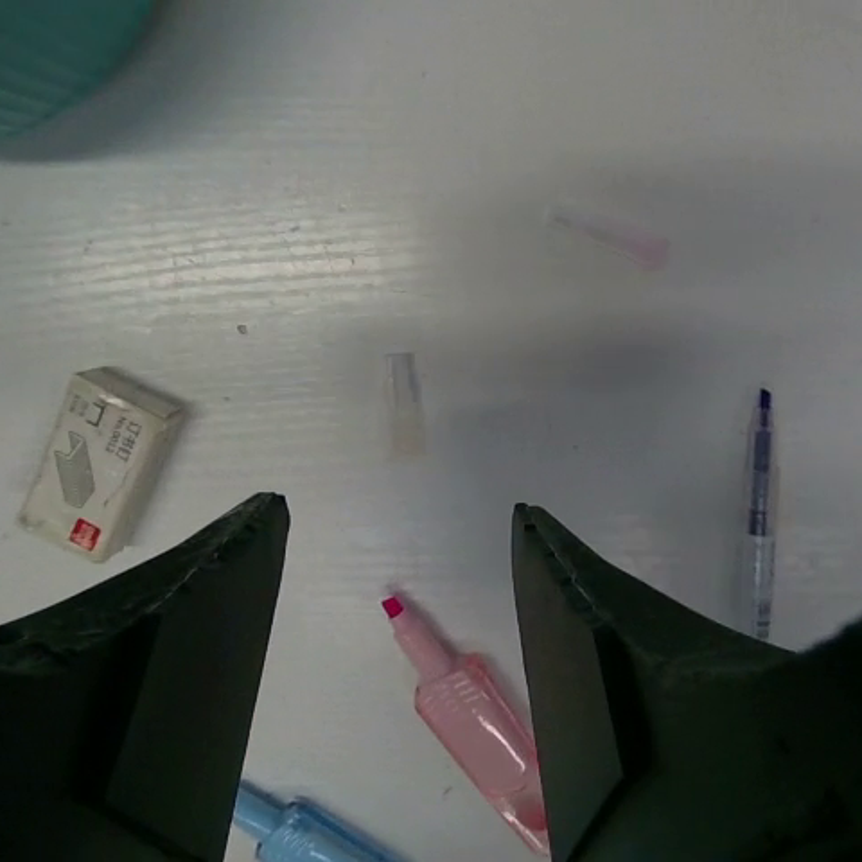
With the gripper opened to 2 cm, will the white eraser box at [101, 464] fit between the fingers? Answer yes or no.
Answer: No.
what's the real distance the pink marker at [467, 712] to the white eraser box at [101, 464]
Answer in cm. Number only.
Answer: 14.2
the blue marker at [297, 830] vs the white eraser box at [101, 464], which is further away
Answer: blue marker
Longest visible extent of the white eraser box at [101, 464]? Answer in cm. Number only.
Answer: 5.7
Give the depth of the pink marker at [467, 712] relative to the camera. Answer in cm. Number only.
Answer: 23.6
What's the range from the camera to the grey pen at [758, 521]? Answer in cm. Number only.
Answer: 22.2
